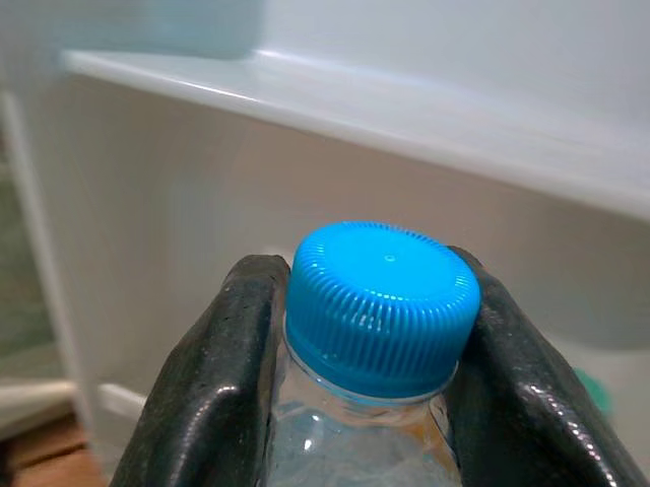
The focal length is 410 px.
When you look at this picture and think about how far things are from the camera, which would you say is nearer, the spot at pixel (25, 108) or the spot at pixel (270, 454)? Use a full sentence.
From the camera's viewpoint, the closer of the spot at pixel (25, 108) and the spot at pixel (270, 454) is the spot at pixel (270, 454).
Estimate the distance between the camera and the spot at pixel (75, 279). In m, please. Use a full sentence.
In this image, the depth of the spot at pixel (75, 279) is roughly 0.227 metres.
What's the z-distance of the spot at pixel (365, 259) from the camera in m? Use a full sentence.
The spot at pixel (365, 259) has a depth from the camera of 0.069 metres.
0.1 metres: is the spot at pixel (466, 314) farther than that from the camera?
Nope.
